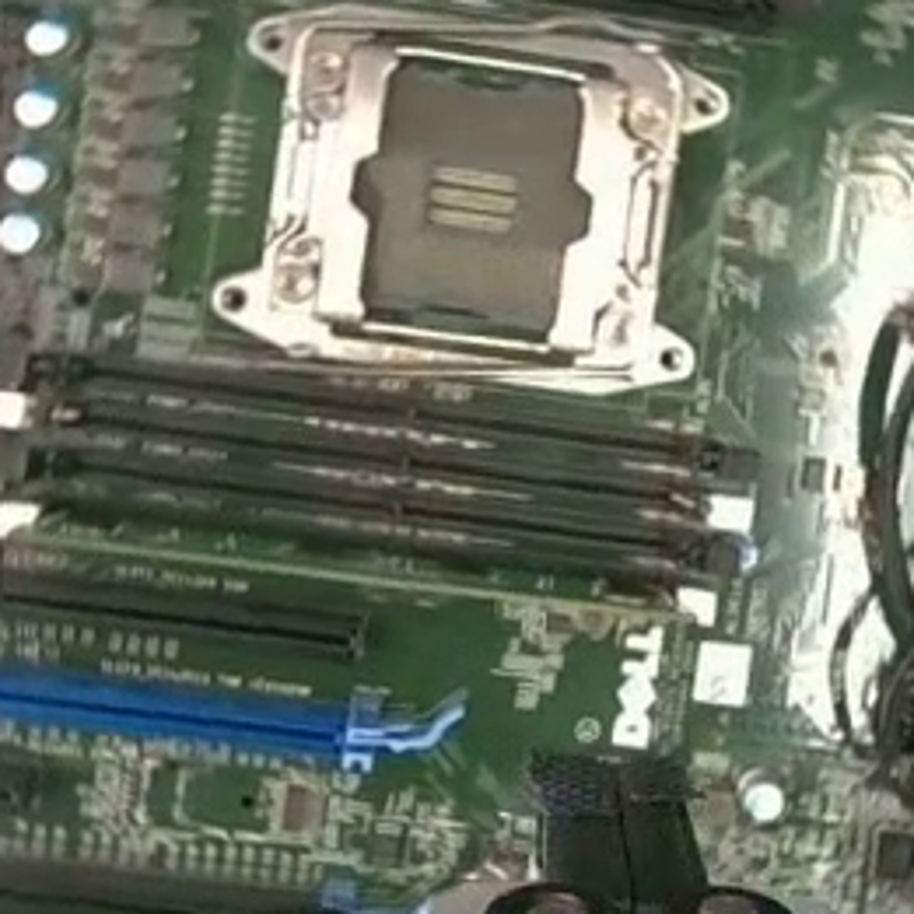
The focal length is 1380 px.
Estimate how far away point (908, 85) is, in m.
0.308
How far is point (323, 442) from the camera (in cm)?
29.4
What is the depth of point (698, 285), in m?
0.304
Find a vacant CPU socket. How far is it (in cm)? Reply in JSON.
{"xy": [471, 201], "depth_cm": 29.8}
